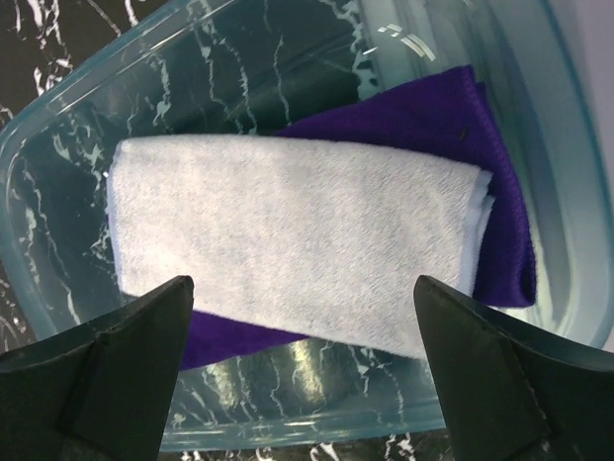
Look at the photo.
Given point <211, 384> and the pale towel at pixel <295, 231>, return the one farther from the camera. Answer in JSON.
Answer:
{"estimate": "point <211, 384>"}
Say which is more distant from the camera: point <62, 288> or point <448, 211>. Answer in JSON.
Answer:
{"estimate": "point <62, 288>"}
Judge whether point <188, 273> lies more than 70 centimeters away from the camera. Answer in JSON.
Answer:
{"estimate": false}
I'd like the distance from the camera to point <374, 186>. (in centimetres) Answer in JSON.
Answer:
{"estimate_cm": 21.4}
